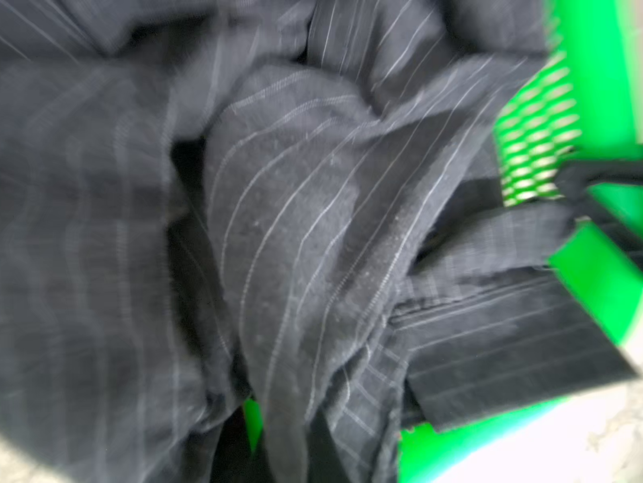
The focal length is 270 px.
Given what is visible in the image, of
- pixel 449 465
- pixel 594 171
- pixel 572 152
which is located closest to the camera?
pixel 449 465

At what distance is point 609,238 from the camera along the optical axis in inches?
6.17

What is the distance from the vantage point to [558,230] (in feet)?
0.564

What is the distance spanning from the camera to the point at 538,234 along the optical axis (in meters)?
0.173

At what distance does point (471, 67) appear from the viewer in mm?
127

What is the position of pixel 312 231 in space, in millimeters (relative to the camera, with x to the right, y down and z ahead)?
(-4, -3, 97)

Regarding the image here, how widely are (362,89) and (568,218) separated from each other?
138 mm

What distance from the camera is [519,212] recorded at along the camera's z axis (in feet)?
0.558

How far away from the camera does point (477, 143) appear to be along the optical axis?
13.2cm

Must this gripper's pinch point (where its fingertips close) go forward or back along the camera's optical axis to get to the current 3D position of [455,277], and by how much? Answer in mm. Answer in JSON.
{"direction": "forward", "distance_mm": 72}

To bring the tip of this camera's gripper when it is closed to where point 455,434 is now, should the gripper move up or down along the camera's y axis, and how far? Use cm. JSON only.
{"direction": "down", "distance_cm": 5.8}

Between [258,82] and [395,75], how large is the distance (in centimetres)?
6.6

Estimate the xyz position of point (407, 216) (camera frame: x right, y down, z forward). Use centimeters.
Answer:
(3.4, -1.0, 11.4)

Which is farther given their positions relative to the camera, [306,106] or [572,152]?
[572,152]

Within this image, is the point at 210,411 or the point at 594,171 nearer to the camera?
the point at 210,411

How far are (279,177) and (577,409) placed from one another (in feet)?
1.329

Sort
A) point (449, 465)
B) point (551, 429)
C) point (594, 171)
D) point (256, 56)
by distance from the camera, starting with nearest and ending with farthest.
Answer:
point (449, 465) < point (256, 56) < point (594, 171) < point (551, 429)

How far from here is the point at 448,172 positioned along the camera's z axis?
123 millimetres

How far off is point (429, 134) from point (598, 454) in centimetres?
42.0

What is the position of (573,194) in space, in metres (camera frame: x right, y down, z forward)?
(0.130, -0.023, 0.154)

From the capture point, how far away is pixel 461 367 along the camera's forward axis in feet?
0.529

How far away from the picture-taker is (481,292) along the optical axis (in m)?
0.175

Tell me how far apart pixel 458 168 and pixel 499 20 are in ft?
0.200

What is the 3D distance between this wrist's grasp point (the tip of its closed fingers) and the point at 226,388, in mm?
24

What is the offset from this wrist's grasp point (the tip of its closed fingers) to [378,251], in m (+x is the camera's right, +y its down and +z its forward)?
(0.032, -0.045, 0.013)

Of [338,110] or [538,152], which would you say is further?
[538,152]

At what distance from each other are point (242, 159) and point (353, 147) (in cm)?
4.9
